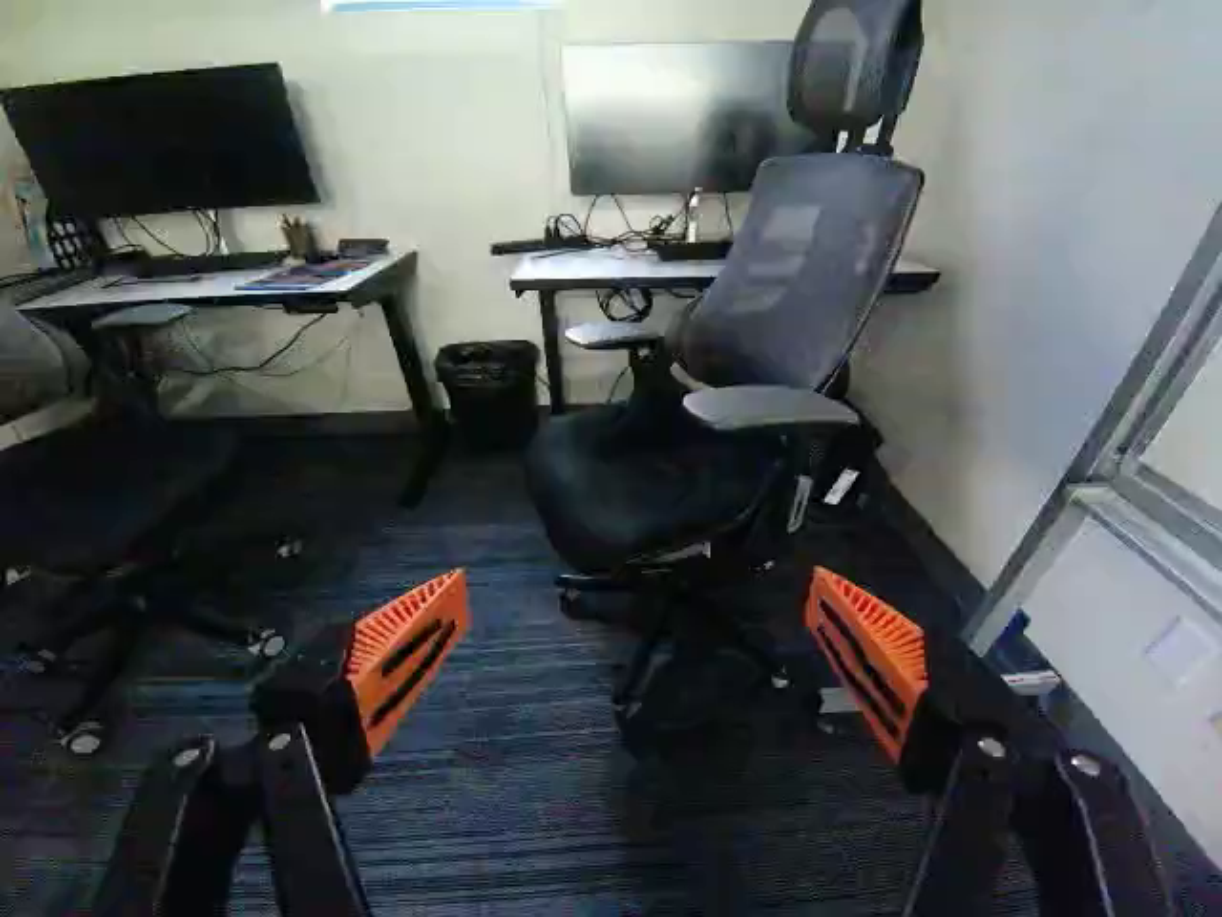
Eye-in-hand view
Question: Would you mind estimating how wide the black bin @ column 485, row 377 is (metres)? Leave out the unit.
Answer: 0.33

